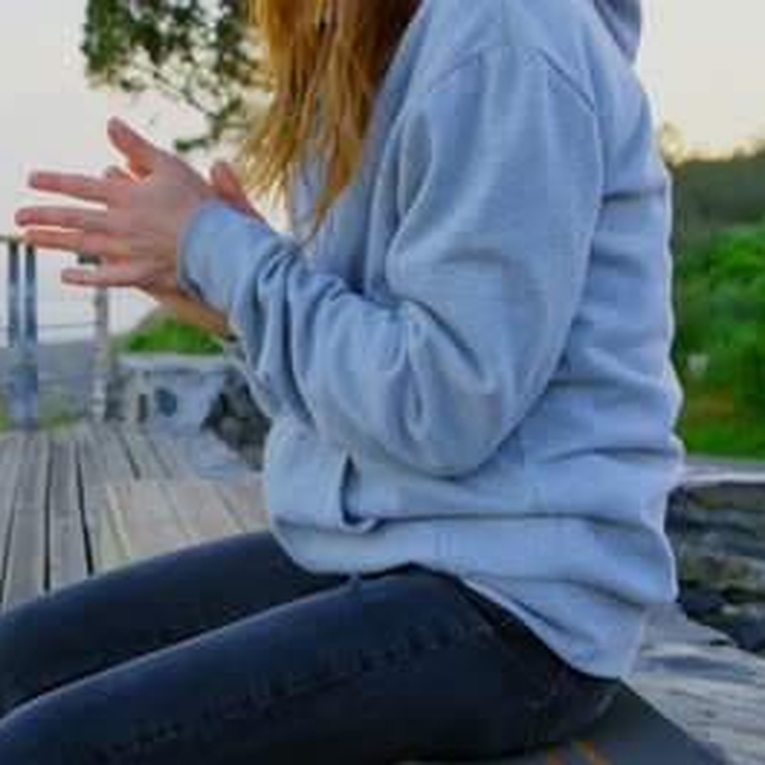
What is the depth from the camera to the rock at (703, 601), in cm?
391.4
